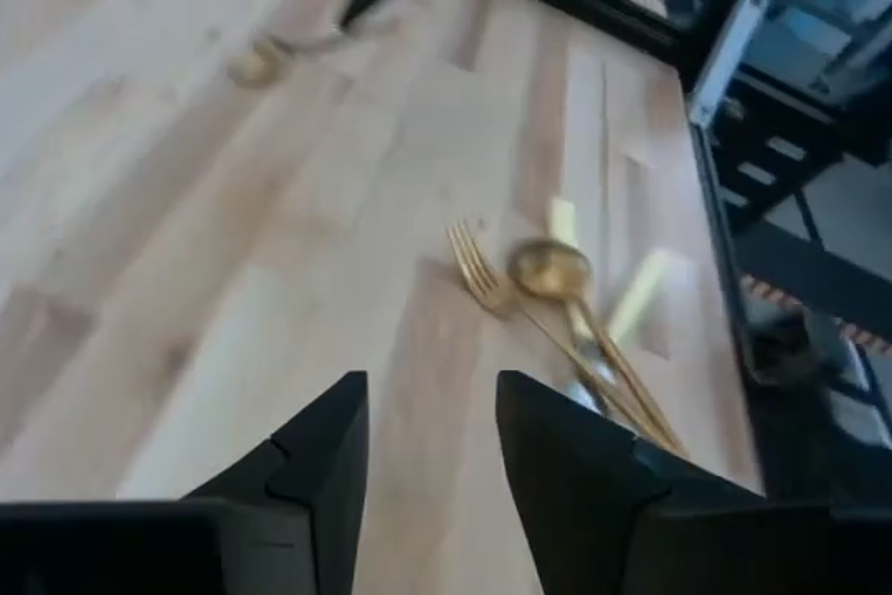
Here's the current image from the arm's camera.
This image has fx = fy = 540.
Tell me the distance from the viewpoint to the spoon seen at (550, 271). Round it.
13in

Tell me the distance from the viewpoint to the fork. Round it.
13in

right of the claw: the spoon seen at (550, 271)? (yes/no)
yes

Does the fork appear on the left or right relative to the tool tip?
right

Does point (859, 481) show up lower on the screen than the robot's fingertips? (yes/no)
yes

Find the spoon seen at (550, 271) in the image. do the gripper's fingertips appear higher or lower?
lower

